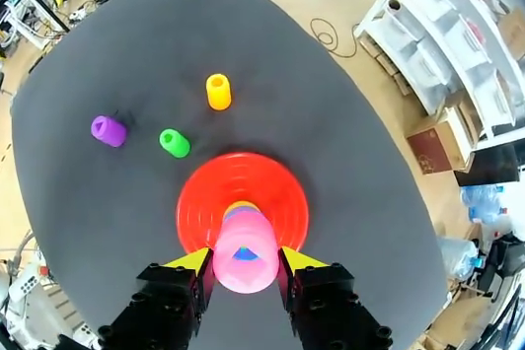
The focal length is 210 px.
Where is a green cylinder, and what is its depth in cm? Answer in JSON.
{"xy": [174, 142], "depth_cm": 22.8}
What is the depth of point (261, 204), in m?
0.260
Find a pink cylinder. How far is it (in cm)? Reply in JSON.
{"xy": [246, 255], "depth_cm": 11.3}
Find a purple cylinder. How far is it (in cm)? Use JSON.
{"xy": [108, 131], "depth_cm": 22.6}
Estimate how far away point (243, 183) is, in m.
0.261
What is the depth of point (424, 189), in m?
1.111
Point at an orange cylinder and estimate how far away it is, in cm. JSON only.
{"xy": [217, 92], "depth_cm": 24.5}
